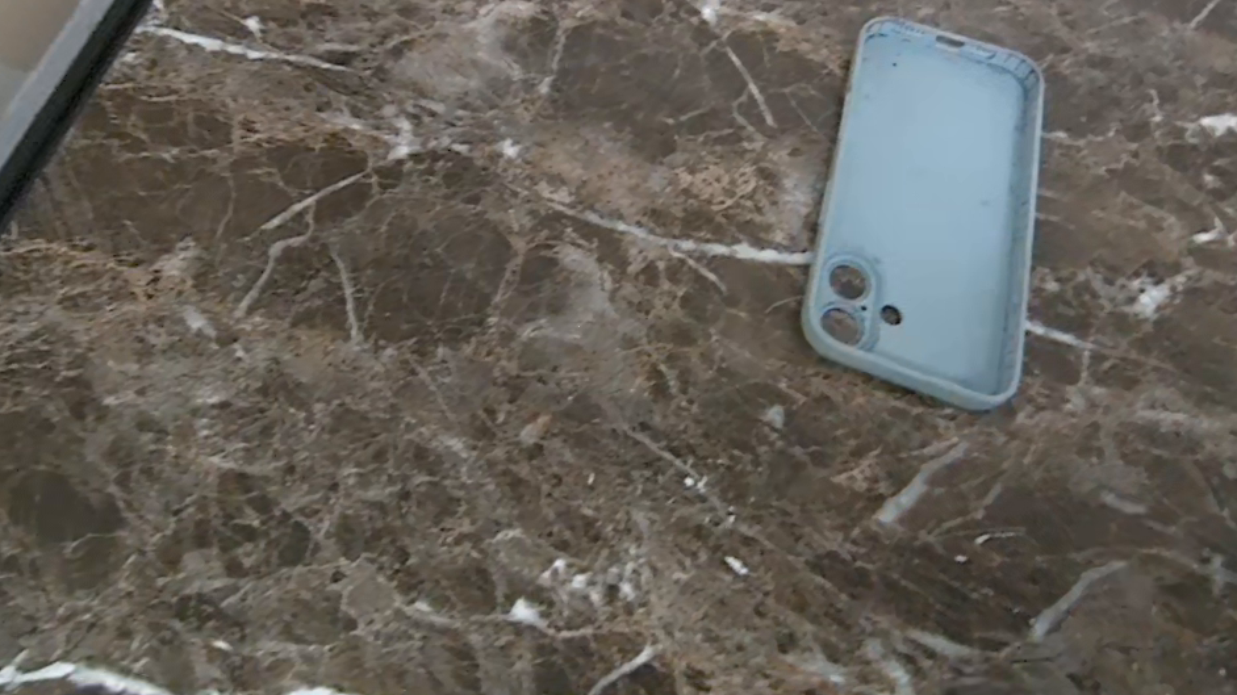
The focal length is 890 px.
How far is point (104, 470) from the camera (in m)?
0.297
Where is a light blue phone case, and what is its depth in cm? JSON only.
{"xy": [926, 233], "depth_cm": 33.5}
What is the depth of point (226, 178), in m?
0.347
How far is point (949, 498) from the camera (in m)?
0.295
